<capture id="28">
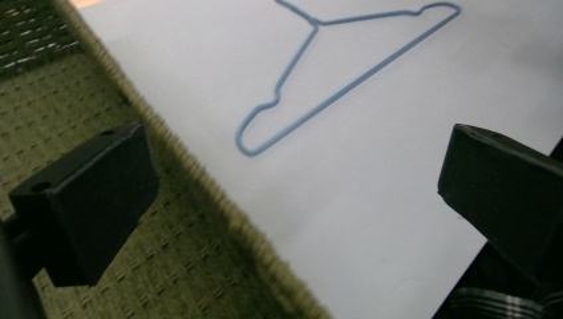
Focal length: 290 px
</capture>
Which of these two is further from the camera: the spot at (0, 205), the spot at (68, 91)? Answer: The spot at (68, 91).
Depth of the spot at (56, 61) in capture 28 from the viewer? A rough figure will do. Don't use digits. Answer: Twelve inches.
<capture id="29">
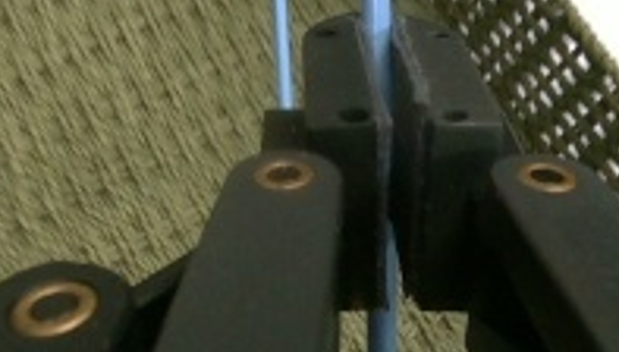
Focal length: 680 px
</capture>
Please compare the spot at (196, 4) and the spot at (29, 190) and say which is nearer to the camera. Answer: The spot at (29, 190).
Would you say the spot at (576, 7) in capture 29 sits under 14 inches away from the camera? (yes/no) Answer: Yes.
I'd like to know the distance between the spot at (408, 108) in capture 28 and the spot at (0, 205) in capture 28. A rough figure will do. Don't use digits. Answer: Fifteen inches.
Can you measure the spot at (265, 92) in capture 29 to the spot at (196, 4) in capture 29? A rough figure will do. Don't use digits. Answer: Two inches.
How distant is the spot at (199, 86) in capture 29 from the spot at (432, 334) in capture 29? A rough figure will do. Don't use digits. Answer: Five inches.
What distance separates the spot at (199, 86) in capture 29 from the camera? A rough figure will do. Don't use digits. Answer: Ten inches.
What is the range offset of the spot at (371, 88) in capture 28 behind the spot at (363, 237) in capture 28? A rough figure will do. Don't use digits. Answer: Four inches.
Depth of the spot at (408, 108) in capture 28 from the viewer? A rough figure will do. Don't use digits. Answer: Twelve inches.
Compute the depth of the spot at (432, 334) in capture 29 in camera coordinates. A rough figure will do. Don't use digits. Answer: Nine inches.
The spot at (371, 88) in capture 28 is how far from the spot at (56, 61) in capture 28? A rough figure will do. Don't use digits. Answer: Thirteen inches.
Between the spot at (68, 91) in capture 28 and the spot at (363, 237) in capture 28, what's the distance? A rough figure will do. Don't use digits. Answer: Twelve inches.
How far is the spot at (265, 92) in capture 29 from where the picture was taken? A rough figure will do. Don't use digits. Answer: Ten inches.
